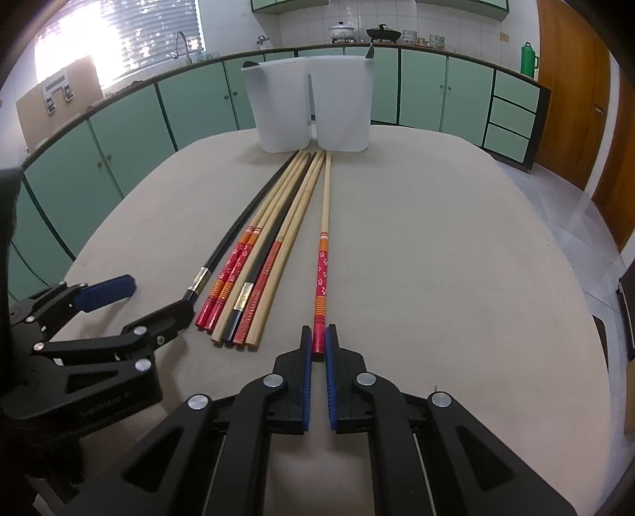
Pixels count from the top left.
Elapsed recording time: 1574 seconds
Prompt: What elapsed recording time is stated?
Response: The stated elapsed recording time is 1574 seconds.

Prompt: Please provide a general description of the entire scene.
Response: The photo shows a kitchen with pale green cabinets around a rounded, beige-covered table. On the table lie a bundle of chopsticks, one chopstick set slightly apart, and two white containers. Black gripper jaws with blue inner surfaces reach in from the lower part of the view.

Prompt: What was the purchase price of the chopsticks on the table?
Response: The purchase price of the chopsticks cannot be determined from the photo.

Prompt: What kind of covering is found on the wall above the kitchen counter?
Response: The wall is covered with white tiles arranged in a grid.

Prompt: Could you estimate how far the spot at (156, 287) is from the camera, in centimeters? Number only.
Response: 15.6

